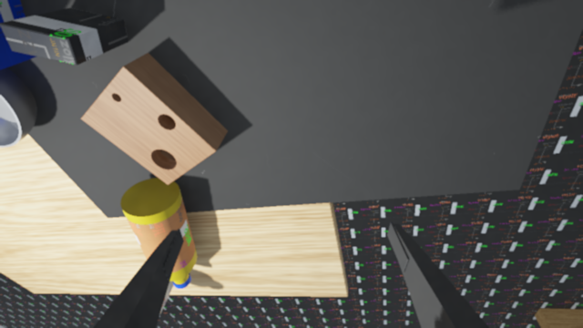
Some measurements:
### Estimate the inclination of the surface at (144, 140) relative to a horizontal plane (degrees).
0

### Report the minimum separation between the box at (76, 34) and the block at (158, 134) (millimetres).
17

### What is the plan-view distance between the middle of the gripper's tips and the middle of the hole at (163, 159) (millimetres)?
171

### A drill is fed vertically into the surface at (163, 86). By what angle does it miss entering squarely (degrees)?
90

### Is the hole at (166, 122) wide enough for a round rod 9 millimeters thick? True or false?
True.

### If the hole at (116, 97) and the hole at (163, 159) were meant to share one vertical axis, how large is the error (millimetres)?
76

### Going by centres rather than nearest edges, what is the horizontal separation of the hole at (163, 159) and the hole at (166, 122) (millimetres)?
52

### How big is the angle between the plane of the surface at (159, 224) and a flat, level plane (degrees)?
37

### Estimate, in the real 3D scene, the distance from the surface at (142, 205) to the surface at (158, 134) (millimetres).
112

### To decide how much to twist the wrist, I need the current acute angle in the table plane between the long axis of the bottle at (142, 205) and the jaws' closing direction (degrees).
86

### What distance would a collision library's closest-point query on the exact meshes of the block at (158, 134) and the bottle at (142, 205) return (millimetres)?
30

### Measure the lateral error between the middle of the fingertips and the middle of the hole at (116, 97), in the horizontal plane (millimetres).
180

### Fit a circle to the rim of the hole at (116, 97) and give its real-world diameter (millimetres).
9

